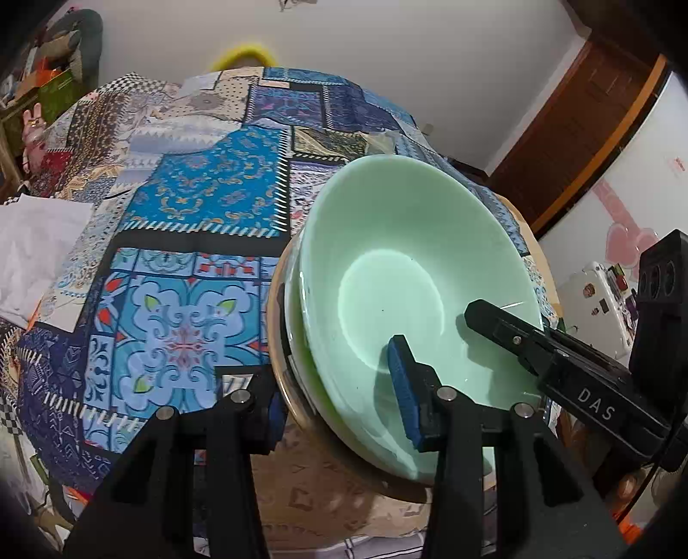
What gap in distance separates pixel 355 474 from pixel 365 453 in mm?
14

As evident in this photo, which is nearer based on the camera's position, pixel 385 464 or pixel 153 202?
pixel 385 464

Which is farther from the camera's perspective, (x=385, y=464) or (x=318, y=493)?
(x=318, y=493)

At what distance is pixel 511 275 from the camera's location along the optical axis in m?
0.14

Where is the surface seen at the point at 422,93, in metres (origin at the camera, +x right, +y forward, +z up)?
(0.511, 1.366, 1.205)

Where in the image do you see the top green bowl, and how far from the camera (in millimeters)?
[413, 267], 155 millimeters

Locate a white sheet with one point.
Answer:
(39,250)

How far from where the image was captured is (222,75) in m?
0.55

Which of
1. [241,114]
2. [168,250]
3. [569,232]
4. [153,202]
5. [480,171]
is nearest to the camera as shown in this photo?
[168,250]

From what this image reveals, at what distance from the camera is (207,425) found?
0.198 ft

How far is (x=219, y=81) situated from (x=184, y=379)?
30.04 inches

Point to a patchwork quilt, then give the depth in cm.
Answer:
(206,194), 27.8 cm

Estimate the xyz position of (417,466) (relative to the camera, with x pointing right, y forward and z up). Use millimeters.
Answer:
(26, 74, -67)

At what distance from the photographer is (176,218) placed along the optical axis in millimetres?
247

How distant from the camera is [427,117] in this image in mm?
1547

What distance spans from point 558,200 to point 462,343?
1396mm

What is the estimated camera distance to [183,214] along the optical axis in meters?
0.25

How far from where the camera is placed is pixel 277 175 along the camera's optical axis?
1.096 ft

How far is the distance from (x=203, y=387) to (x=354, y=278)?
148 mm

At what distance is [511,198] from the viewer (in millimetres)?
1835

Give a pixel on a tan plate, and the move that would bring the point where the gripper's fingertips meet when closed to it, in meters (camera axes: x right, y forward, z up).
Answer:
(276, 335), offset (-0.024, -0.041, 0.015)
